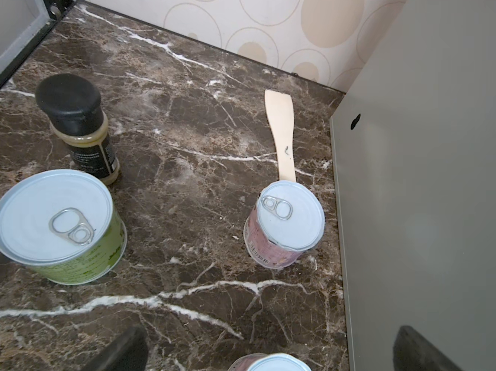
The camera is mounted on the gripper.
Operator: Guess how far the marble is from the lens.
Robot: approx. 19.9 centimetres
Operator: Which one's closer to the fingers, the green can near [57, 228] or the bottle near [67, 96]?
Robot: the green can
Operator: After a 20 centimetres push forward along its pointing axis, is the end effector still shy of the pink can near [283, 229]?
Robot: no
Operator: Distance of the wooden spatula from the lens?
Robot: approx. 42.0 centimetres
Operator: For the fingers to point straight at the wooden spatula, how much horizontal and vertical travel is needed?
Robot: right: 2.2 centimetres / up: 3.8 centimetres
Operator: does the tool need to go right to center on the pink can near [283, 229]
Robot: yes
Operator: Is the gripper currently to the right of the marble, so that it must move left?
Robot: yes
